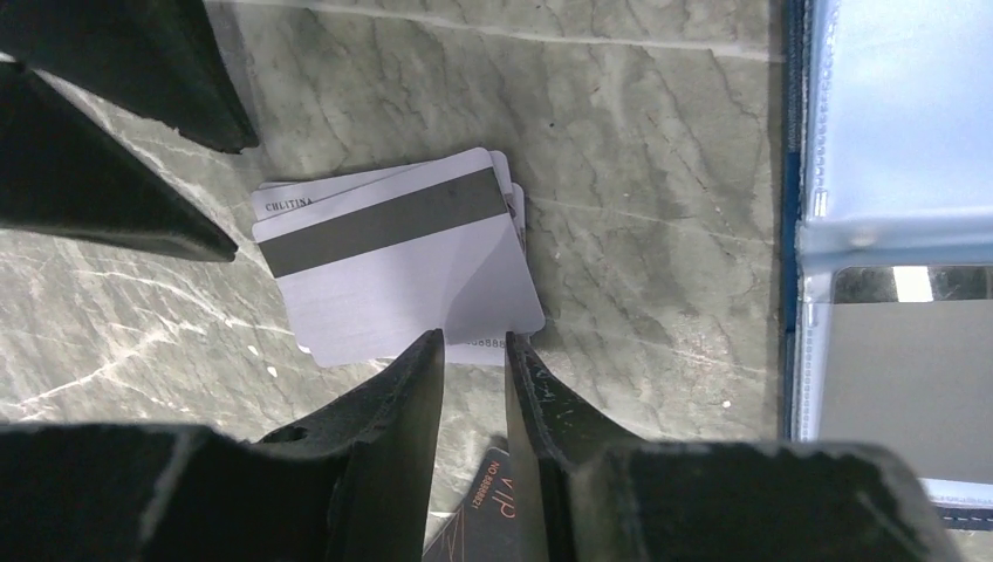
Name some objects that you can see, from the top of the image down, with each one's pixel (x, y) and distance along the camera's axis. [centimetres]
- blue card holder: [888, 164], 10.2 cm
- gray card: [909, 372], 11.6 cm
- black VIP card: [484, 528], 18.5 cm

